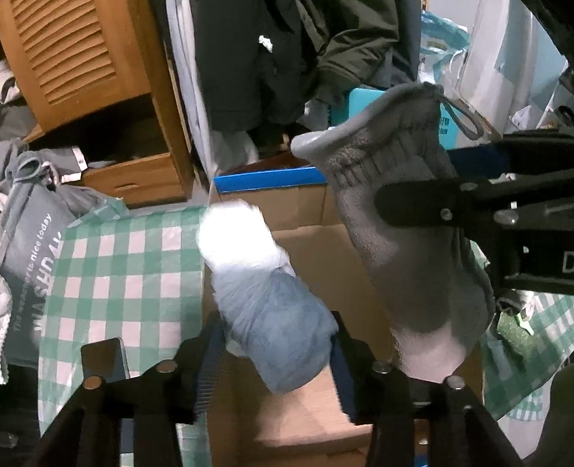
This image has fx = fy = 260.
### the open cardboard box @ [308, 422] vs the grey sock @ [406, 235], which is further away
The open cardboard box.

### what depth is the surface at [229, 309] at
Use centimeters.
10.0 centimeters.

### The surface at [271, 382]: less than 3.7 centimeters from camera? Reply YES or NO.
NO.

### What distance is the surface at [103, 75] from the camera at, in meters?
0.420 meters.

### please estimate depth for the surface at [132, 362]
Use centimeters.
26.5 centimeters.

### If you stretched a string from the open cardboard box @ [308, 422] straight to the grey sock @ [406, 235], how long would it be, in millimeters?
238 millimeters.

